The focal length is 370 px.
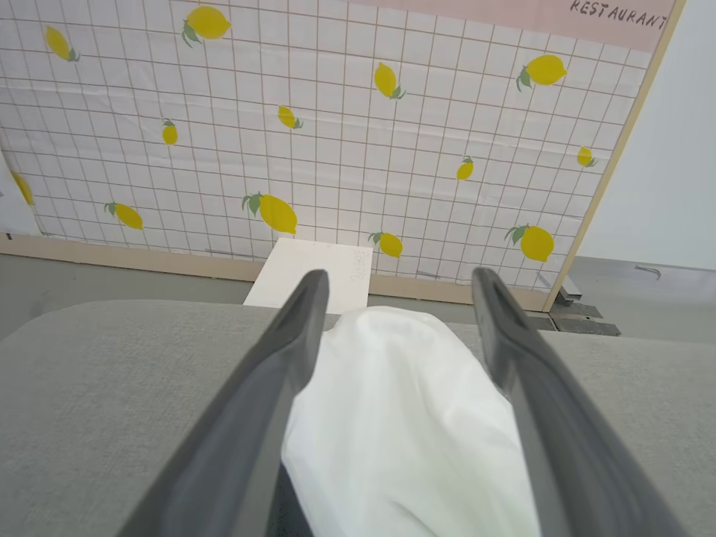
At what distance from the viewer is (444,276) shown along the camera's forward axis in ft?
2.867

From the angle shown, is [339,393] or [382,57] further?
[382,57]

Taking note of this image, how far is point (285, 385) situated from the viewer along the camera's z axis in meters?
0.078

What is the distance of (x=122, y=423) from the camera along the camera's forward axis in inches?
9.47

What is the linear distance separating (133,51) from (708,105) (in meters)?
1.223

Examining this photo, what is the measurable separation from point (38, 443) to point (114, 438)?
0.045 meters

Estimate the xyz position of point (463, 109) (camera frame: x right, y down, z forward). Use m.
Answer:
(0.198, -0.298, 0.653)

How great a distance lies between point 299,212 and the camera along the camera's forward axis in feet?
2.630

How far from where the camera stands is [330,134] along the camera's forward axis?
698mm

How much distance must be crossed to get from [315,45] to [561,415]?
695mm

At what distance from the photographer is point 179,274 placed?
0.919 m

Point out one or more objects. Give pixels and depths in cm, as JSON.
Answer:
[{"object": "white card", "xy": [340, 265], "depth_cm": 78.1}, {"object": "lemon-print backdrop", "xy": [356, 112], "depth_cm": 67.0}]

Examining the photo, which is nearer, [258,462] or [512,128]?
[258,462]

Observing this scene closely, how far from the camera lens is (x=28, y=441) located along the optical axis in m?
0.230

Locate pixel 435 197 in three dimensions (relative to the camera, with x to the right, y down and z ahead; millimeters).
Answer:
(167, -153, 757)

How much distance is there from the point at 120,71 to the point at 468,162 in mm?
665

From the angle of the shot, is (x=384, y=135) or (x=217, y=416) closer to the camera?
(x=217, y=416)

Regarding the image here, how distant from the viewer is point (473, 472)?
0.186m
